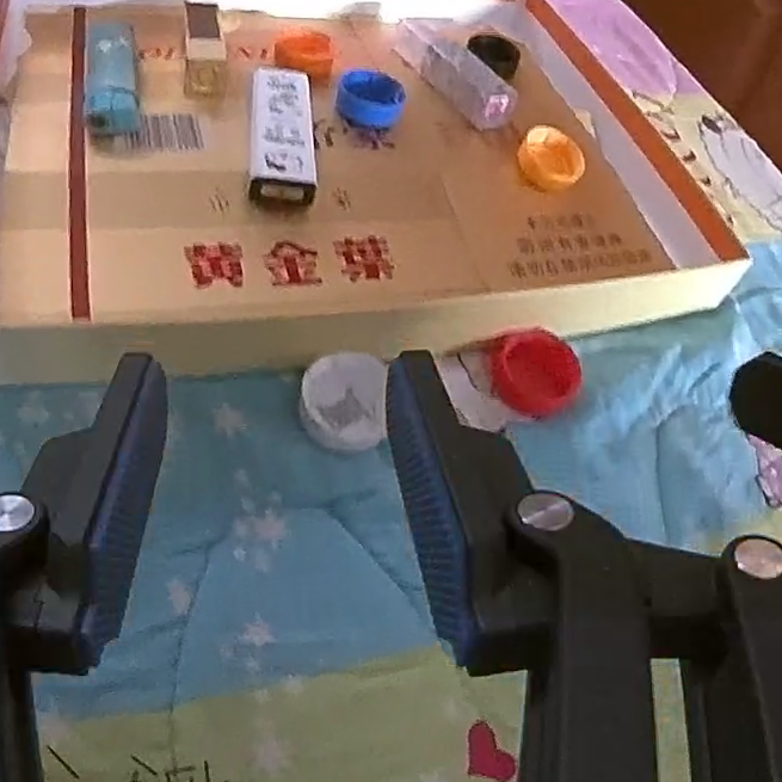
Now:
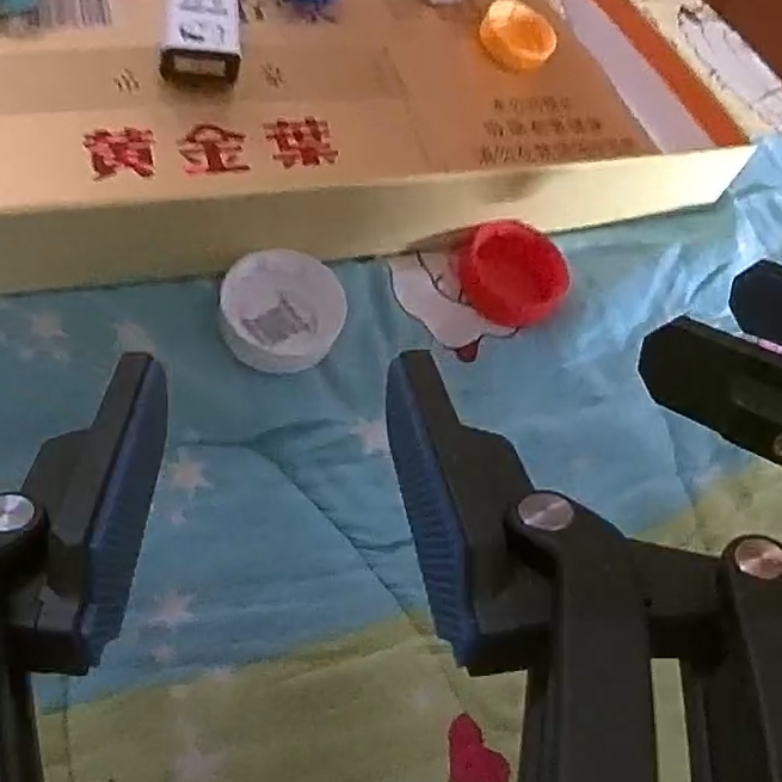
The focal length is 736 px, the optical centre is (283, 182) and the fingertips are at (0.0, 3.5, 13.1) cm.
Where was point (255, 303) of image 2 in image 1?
[329, 395]
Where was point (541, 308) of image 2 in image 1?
[558, 402]
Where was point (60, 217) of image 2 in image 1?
[167, 321]
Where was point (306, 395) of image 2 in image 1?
[366, 469]
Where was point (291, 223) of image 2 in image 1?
[357, 329]
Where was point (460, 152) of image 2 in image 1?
[497, 266]
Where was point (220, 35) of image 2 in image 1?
[299, 165]
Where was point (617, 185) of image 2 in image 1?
[630, 294]
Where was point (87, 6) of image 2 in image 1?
[182, 130]
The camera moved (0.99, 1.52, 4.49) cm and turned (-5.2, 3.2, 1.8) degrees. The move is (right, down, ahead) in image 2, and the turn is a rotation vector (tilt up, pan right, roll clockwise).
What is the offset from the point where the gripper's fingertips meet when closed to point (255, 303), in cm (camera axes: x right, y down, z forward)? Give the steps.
Same point in image 1: (329, 395)
Lens distortion: small
Corrected for the turn = (329, 395) rotated by (5.2, -3.2, -1.8) degrees = (293, 323)
Disparity in x = 293 - 255 = 38 px
Pixels from centre = 293 - 283 = 10 px
Depth = (focal length * move right - pixels from centre * move ahead) / disparity = (736 * 0.99 - 10 * 4.49) / 38 = (728.64 - 44.9) / 38 = 683.74 / 38 = 18.0 cm
Right of the camera = (x - centre x) * depth / focal length = (255 - 283) * 18.0 / 736 = -0.7 cm
Down from the camera = (y - centre y) * depth / focal length = (303 - 182) * 18.0 / 736 = 3.0 cm
From the fingertips = (right, down, depth) - fingertips = (-0.7, 3.0, 18.0) - (0.0, 3.5, 13.1) = (-0.7, -0.5, 4.9) cm
Would closing now pinch that exact spot? no
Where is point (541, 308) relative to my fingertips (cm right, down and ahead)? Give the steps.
Same point in image 1: (558, 402)
Lens distortion: too large to triangulate
Estimated depth ~ 19.1 cm
Right of the camera ~ 7.1 cm
Down from the camera ~ 3.5 cm
From the fingertips = (right, down, depth) - fingertips = (7.1, 3.5, 19.1) - (0.0, 3.5, 13.1) = (7.1, 0.0, 6.0) cm
Would closing now pinch that exact spot? no
